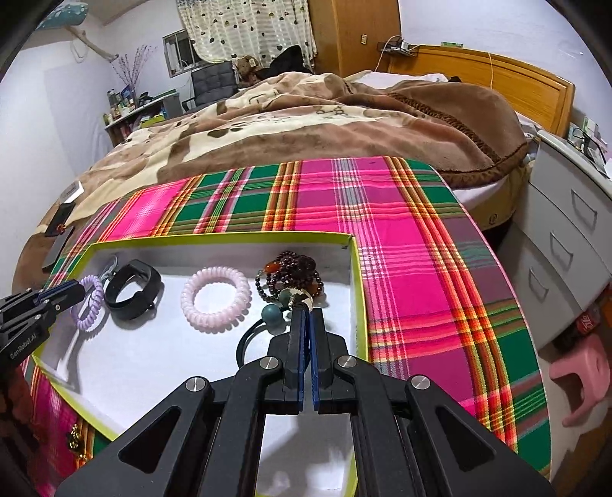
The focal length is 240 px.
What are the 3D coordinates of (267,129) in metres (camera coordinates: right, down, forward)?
(-0.106, -0.368, 0.604)

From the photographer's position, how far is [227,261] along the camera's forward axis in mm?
172

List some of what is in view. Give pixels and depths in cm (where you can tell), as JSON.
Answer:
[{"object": "teal bead", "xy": [271, 314], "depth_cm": 13.9}, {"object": "pink spiral hair tie", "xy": [216, 295]}]

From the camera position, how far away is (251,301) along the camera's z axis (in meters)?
0.16

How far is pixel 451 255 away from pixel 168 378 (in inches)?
9.11

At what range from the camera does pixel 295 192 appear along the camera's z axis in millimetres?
251

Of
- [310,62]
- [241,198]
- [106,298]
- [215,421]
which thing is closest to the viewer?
[215,421]

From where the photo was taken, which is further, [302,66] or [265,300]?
[302,66]

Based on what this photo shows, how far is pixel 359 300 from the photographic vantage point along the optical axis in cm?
12.0

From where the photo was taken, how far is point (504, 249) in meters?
0.57

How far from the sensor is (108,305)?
14.4 cm

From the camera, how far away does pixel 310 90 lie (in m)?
0.92

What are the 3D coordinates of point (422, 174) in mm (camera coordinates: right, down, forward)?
(151, -105, 260)

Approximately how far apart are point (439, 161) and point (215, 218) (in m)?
0.47

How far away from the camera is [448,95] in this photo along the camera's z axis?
50.6 centimetres

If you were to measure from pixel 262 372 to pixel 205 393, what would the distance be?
21 mm

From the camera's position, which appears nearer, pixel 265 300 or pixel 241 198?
pixel 265 300

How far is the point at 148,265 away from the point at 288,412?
0.17 metres
